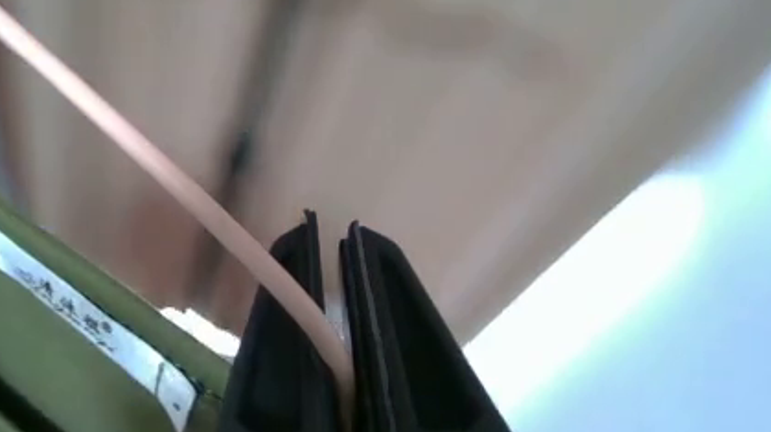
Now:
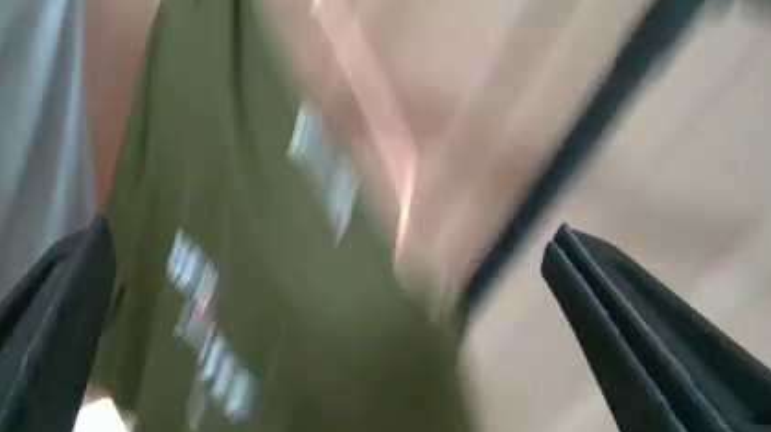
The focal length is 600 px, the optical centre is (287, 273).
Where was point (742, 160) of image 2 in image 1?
out of view
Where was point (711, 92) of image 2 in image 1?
out of view
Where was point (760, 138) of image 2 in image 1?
out of view
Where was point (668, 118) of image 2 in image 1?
out of view
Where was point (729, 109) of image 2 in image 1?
out of view
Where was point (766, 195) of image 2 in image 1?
out of view
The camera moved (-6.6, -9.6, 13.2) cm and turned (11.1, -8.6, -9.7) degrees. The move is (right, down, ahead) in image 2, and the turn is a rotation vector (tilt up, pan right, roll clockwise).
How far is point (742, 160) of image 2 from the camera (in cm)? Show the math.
Match in image 1: out of view, so can't triangulate
Estimated depth ≈ 58.1 cm
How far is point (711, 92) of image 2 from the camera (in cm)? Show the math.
Match in image 1: out of view, so can't triangulate
Estimated depth ≈ 53.5 cm
